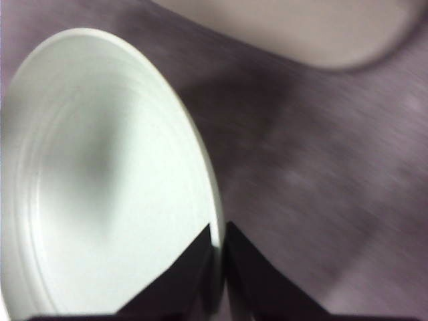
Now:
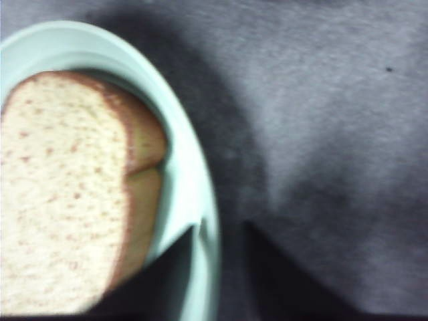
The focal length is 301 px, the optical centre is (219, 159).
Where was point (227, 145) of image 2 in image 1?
[272, 144]
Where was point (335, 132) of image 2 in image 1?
[337, 145]
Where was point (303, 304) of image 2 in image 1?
on the gripper
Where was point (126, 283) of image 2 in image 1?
on the gripper
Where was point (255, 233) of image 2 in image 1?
on the gripper
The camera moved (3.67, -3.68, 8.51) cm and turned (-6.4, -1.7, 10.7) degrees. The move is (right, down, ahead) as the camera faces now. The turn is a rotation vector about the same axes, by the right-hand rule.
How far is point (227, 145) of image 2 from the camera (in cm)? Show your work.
In image 1: (272, 144)
Lens distortion: small
With the camera's turn undone = (272, 144) rotated by (6.4, 1.7, -10.7) degrees = (275, 99)
Shift in x = 275 - 227 = 48 px
Pixels from centre = 275 - 219 = 56 px
Depth = (focal length · move right - pixels from centre · move ahead) / shift = (301 · 3.67 - 56 · 8.51) / 48 = (1104.67 - 476.56) / 48 = 628.11 / 48 = 13.1 cm
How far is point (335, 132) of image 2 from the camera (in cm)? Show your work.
In image 1: (337, 145)
Lens distortion: small
With the camera's turn undone = (337, 145) rotated by (6.4, 1.7, -10.7) degrees = (341, 88)
Shift in y = 88 - 132 = -44 px
Pixels from centre = 88 - 159 = -71 px
Depth = (focal length · move down - pixels from centre · move ahead) / shift = (301 · (-3.68) - (-71) · 8.51) / (-44) = (-1107.68 - (-604.21)) / (-44) = -503.47 / (-44) = 11.4 cm
